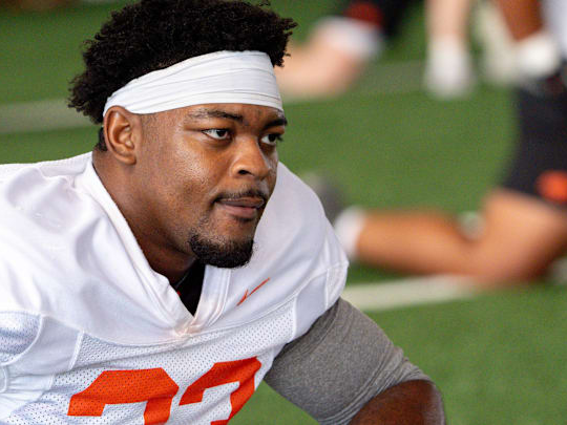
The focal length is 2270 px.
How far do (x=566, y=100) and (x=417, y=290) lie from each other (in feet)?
2.54

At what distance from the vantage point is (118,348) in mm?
3136

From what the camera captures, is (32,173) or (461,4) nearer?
(32,173)

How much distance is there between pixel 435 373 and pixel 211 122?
8.16 ft

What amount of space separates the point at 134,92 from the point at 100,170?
6.7 inches

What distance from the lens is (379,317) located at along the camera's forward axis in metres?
6.24

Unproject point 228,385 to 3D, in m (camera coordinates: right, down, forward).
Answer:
(-0.09, 0.27, 3.53)

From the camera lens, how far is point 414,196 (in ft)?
27.1

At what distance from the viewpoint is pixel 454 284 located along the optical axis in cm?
678

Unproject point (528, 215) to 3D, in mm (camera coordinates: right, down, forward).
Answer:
(719, 9, 6646)

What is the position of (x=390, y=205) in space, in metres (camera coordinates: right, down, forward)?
(0.38, -0.03, 8.06)

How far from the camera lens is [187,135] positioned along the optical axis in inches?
126

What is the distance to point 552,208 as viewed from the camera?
654cm

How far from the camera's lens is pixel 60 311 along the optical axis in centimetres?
294

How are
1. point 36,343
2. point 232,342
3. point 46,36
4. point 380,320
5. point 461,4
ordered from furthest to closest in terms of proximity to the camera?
1. point 46,36
2. point 461,4
3. point 380,320
4. point 232,342
5. point 36,343

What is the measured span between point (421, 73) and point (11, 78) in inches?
83.7

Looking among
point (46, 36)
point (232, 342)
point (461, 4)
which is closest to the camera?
point (232, 342)

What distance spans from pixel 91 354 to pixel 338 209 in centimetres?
418

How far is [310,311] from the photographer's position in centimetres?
356

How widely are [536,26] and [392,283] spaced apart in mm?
901

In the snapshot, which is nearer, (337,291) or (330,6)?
(337,291)

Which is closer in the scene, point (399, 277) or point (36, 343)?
point (36, 343)

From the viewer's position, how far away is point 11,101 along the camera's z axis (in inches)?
432
